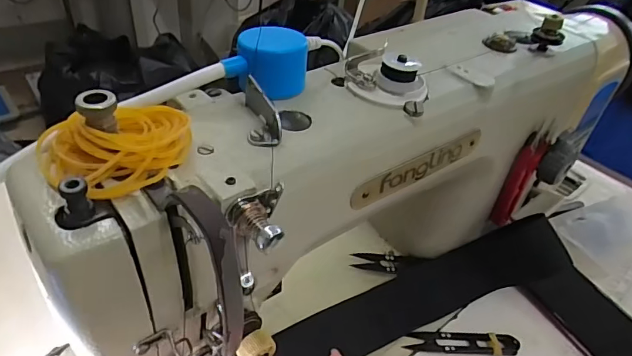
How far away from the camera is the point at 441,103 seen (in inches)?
11.20

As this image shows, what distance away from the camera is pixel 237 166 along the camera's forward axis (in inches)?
8.34

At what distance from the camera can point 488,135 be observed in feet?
1.103

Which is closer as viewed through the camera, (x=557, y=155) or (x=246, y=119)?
(x=246, y=119)

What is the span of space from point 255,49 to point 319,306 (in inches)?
9.85

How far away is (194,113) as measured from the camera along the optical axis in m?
0.243

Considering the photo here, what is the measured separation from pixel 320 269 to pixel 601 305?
0.274m

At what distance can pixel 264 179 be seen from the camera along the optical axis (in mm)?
213

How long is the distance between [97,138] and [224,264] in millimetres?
78

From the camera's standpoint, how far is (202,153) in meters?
0.215

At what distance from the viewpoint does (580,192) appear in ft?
1.873

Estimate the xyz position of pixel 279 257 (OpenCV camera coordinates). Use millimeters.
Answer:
(-20, 45, 253)

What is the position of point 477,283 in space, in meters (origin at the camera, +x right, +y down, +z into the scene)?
(0.150, 0.098, 0.416)

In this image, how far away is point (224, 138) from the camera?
0.749 ft

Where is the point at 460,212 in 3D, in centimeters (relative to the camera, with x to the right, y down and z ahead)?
(13.5, 3.3, 41.9)

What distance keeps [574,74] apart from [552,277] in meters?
0.188

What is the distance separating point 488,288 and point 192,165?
326 millimetres

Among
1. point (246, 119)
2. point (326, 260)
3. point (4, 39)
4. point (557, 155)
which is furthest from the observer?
point (4, 39)

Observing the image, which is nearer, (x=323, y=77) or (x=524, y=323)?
(x=323, y=77)

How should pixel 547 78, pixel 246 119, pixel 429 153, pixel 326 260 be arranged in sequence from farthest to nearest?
pixel 326 260 → pixel 547 78 → pixel 429 153 → pixel 246 119

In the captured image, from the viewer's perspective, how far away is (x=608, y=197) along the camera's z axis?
0.531m

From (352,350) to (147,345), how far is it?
20.1 centimetres
